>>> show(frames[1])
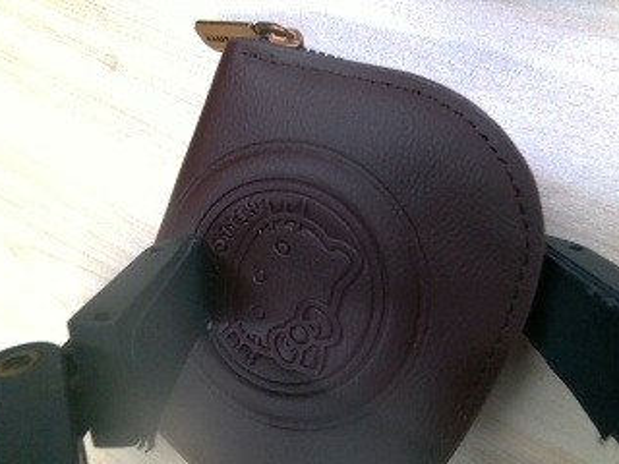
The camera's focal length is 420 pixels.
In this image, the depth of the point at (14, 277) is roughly 164 mm.
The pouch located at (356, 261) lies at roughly 87 mm from the camera.
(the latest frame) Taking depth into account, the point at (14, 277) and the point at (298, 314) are 133 mm apart.
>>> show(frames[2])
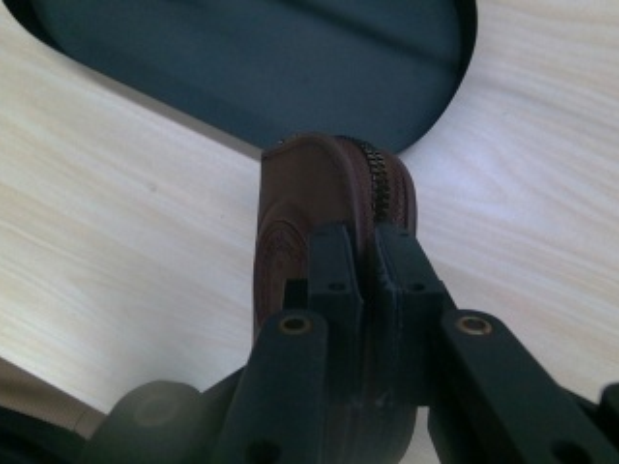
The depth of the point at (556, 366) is 251 mm.
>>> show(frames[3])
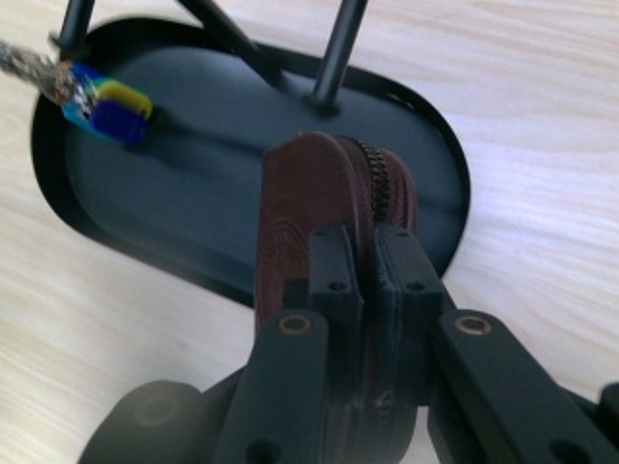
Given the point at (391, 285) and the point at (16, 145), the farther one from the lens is the point at (16, 145).
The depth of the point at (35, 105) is 289 mm.
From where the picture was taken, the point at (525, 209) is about 240 mm away.
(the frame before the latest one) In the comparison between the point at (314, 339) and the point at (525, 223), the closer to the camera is the point at (314, 339).
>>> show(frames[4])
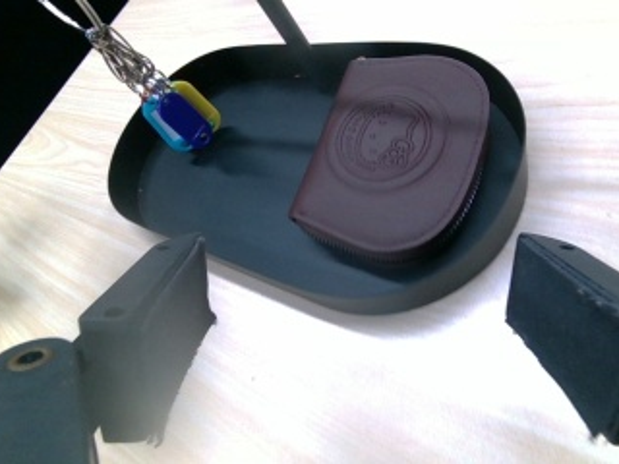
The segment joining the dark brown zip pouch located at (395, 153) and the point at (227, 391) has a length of 151 mm.
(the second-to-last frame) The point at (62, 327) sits 316 mm from the camera.
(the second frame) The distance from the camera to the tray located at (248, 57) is 262 mm.
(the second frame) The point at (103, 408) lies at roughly 283 mm from the camera.
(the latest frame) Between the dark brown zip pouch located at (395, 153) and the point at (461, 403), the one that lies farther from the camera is the dark brown zip pouch located at (395, 153).
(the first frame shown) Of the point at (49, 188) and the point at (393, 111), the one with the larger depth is the point at (49, 188).
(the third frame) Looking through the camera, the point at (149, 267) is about 300 mm away.
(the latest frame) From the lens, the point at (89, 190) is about 381 mm away.
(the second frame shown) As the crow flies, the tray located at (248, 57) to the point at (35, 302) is 216 mm.
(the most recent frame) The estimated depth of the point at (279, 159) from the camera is 282 mm.
